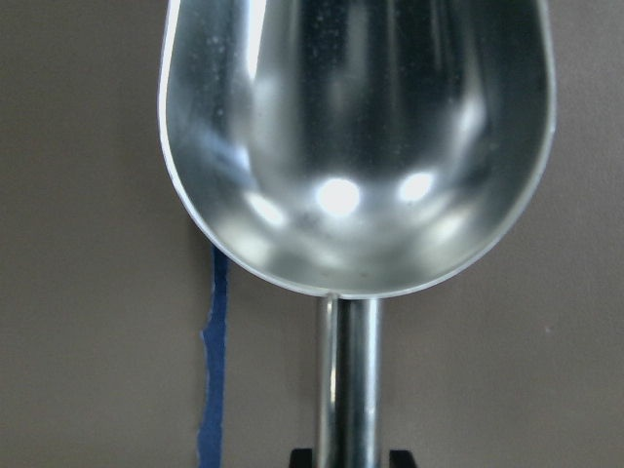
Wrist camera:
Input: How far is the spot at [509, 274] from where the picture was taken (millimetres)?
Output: 161 mm
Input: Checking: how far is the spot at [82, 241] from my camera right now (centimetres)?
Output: 16.8 cm
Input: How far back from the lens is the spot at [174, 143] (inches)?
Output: 5.0 in
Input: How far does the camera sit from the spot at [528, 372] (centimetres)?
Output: 16.7 cm
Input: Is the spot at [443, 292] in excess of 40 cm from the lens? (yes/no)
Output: no
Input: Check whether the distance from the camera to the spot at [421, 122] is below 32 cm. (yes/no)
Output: yes
